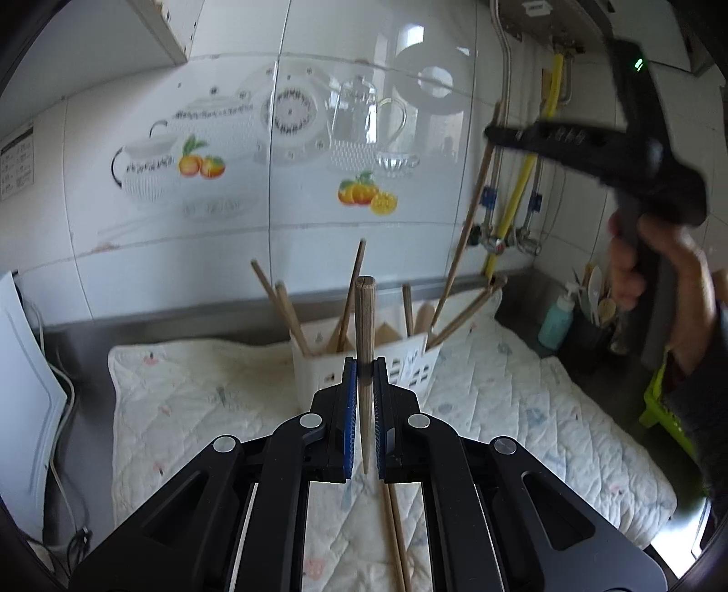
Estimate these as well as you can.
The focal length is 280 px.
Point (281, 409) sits 36.1cm from the camera.
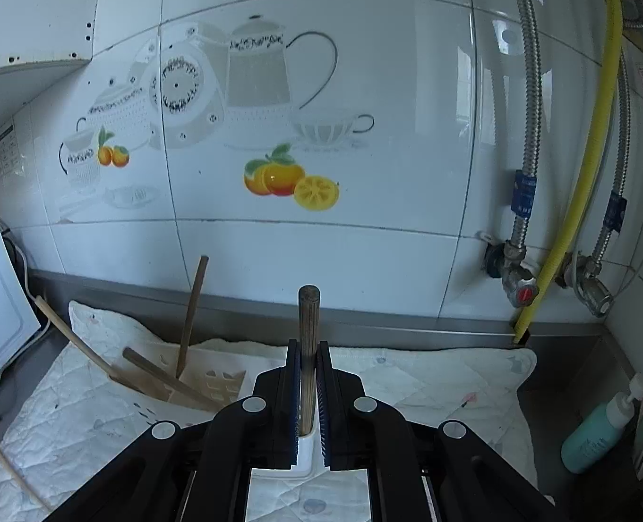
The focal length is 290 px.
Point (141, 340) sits 38.6cm from the camera.
